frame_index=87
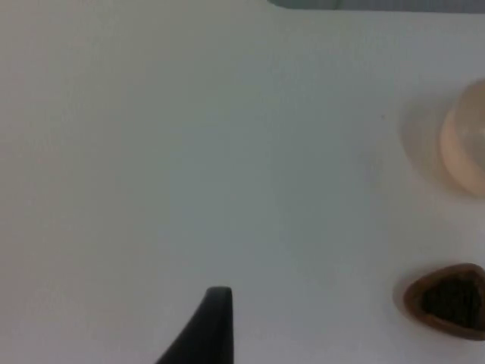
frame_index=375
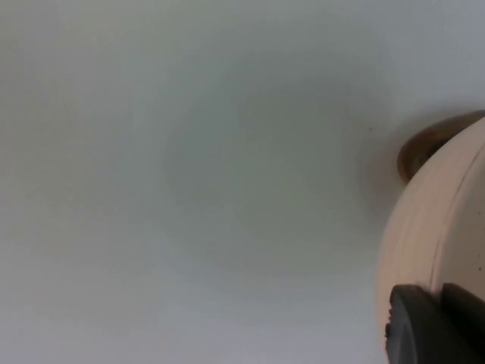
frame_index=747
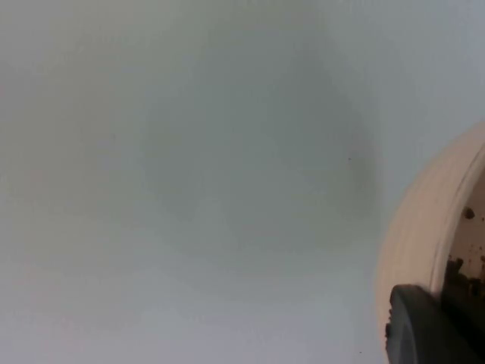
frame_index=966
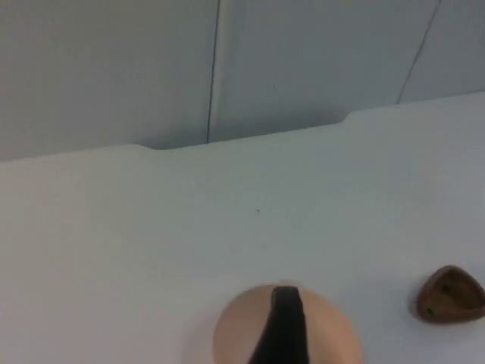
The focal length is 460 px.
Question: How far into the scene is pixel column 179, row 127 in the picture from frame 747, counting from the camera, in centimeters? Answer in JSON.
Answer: {"estimate_cm": 27.0}

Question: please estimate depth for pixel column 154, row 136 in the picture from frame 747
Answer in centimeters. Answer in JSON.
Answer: {"estimate_cm": 26.6}

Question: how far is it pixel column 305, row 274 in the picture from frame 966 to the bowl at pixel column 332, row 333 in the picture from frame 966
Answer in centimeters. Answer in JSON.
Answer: {"estimate_cm": 11.4}

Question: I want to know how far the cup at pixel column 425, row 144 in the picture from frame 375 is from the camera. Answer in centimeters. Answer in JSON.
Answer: {"estimate_cm": 29.6}

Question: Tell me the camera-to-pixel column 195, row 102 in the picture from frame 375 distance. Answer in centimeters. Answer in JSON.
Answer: {"estimate_cm": 26.6}

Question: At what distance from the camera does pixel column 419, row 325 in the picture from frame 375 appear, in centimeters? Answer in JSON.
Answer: {"estimate_cm": 9.5}

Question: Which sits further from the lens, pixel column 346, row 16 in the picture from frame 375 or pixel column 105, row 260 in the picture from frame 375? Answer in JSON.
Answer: {"estimate": "pixel column 346, row 16 in the picture from frame 375"}

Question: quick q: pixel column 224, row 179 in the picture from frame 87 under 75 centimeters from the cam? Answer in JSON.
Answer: {"estimate": true}

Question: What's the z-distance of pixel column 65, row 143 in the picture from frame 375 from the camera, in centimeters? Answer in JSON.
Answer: {"estimate_cm": 24.7}

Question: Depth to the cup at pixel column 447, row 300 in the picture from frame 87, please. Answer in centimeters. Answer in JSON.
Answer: {"estimate_cm": 47.0}

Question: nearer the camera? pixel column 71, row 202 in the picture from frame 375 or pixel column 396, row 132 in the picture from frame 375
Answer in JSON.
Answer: {"estimate": "pixel column 71, row 202 in the picture from frame 375"}

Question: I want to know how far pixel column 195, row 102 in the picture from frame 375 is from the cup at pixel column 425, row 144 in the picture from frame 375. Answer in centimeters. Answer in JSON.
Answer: {"estimate_cm": 14.7}

